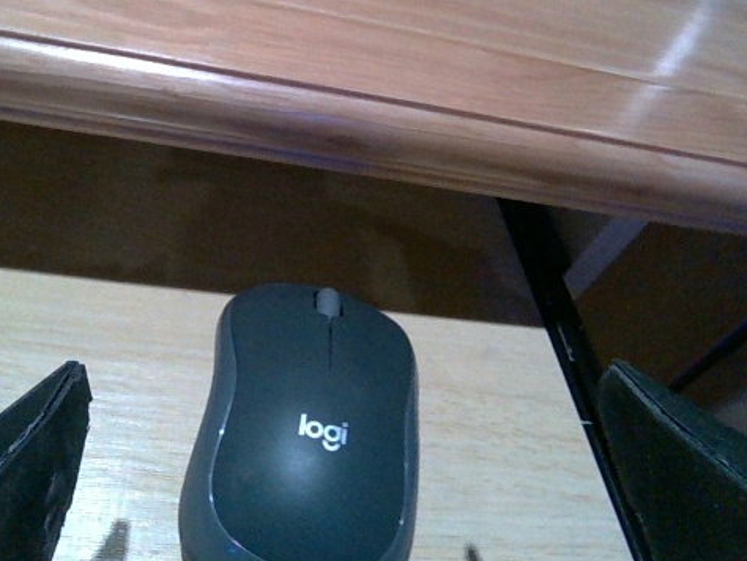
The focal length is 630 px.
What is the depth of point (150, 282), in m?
0.210
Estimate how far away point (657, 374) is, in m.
0.333
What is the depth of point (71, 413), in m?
0.094
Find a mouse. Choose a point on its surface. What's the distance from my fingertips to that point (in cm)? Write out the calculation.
Where the fingertips would meet: pixel (336, 386), depth ≈ 10.0 cm
Mouse: pixel (298, 489), depth ≈ 13.4 cm
Ahead = object depth - fingertip depth = 13.4 - 10.0 = 3.4 cm
Right of the fingertips ≈ -0.5 cm
Down from the fingertips ≈ 3.0 cm
Distance = √(ahead² + right² + down²) = √(3.4² + (-0.5)² + 3.0²) = 4.6 cm
